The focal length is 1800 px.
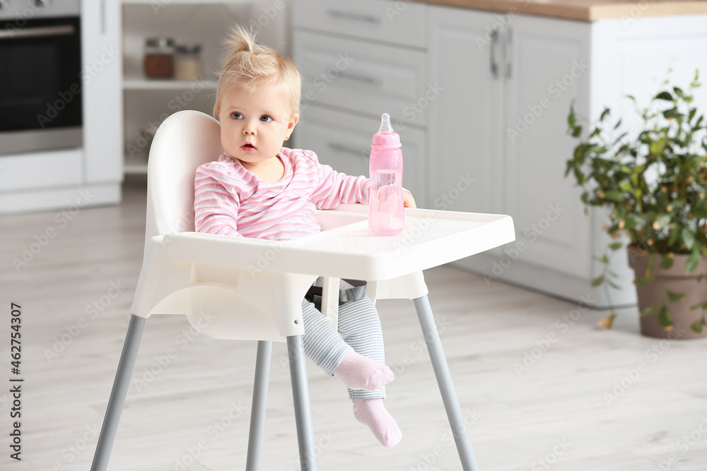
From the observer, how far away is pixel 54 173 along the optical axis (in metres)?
6.96

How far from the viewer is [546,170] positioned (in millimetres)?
5152

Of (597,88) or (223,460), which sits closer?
(223,460)

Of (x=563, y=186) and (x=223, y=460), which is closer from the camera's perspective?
(x=223, y=460)

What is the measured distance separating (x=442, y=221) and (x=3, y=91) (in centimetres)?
438

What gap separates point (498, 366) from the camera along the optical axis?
4257 millimetres

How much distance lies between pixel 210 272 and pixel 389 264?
0.39 meters

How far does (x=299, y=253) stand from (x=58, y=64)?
4814 millimetres

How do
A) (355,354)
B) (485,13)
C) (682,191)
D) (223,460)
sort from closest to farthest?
(355,354), (223,460), (682,191), (485,13)

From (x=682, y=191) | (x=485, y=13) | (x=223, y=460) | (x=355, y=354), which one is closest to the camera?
(x=355, y=354)

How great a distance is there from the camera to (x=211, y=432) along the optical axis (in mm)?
3613

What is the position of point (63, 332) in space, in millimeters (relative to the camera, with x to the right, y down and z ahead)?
(-748, 251, 4632)

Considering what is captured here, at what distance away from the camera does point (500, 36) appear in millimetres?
5297

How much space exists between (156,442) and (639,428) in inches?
38.2

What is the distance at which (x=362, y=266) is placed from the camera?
6.99 feet

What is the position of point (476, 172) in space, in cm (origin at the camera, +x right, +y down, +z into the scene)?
(38, -20, 561)

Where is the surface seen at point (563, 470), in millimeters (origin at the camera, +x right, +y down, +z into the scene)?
(385, 431, 3294)

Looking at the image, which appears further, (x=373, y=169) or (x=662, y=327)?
(x=662, y=327)

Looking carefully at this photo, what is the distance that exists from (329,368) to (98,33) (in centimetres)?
474

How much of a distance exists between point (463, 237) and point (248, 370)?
1909 mm

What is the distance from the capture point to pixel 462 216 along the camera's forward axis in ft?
8.36

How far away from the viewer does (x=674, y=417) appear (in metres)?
3.71

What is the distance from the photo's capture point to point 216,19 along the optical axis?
798 centimetres
